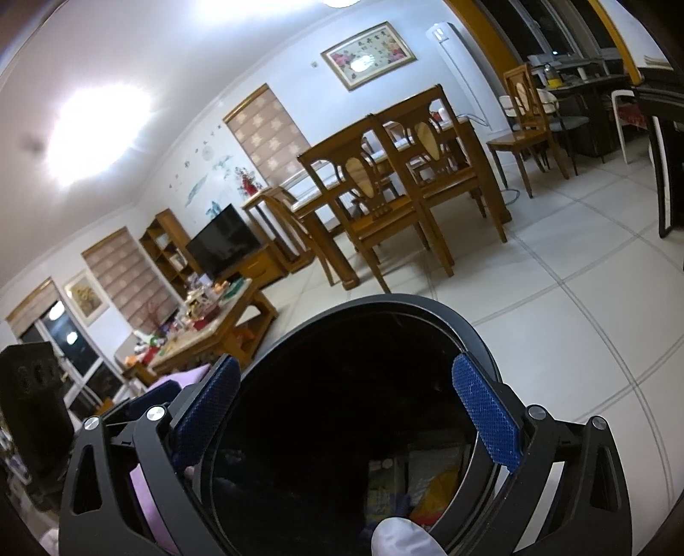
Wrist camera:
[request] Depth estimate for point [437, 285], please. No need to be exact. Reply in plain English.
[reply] In camera coordinates, point [437, 285] has a depth of 57 inches.
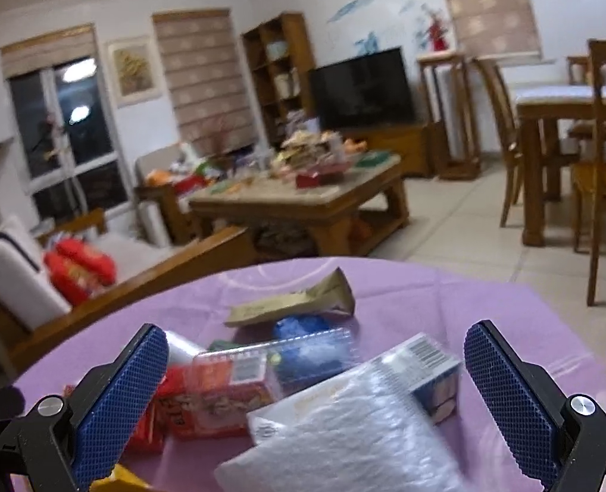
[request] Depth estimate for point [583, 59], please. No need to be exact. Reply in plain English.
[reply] In camera coordinates, point [583, 59] has a depth of 77 inches.
